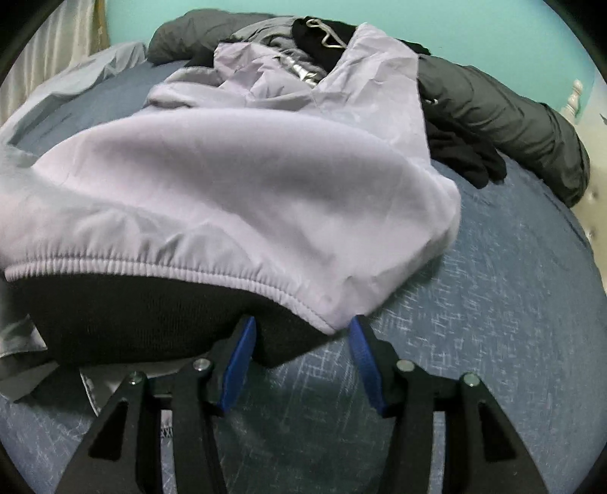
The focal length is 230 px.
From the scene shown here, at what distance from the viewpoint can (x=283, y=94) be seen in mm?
235

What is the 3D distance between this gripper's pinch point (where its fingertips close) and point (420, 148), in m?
0.241

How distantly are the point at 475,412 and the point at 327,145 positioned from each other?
0.403 ft

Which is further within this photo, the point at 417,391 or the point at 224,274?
the point at 224,274

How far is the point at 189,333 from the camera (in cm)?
9.8

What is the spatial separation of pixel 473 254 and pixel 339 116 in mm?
216

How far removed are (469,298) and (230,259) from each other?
198mm

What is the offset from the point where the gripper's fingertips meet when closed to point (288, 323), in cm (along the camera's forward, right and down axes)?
(-1.3, -0.9, -0.6)

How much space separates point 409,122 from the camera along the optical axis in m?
0.239

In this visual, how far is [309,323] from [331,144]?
0.295ft

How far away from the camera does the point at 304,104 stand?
0.783 ft

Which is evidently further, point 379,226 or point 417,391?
point 379,226

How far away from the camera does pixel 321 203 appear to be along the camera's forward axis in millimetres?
114

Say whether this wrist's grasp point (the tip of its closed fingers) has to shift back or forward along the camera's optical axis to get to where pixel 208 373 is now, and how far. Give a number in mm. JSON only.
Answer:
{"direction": "back", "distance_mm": 60}

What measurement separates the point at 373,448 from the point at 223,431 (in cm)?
8.7

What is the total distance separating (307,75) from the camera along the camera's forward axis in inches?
12.73

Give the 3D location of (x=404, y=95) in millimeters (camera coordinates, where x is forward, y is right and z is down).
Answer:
(255, 145, -244)

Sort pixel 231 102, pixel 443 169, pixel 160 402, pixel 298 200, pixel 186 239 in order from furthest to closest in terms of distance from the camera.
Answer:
pixel 443 169
pixel 231 102
pixel 298 200
pixel 186 239
pixel 160 402

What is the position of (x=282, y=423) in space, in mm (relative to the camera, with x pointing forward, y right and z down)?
(107, -12, 89)

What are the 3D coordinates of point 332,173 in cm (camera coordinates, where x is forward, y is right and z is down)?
(10.7, 1.3, -4.3)

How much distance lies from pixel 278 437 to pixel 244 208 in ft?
0.405

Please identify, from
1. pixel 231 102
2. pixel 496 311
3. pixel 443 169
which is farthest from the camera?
pixel 443 169

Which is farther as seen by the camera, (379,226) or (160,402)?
(379,226)

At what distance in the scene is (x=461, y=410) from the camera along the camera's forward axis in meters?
0.053

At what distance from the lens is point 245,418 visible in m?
0.105

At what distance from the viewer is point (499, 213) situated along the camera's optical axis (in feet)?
0.863

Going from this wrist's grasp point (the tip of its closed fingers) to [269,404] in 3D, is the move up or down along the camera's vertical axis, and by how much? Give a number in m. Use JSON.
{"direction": "down", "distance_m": 0.043}
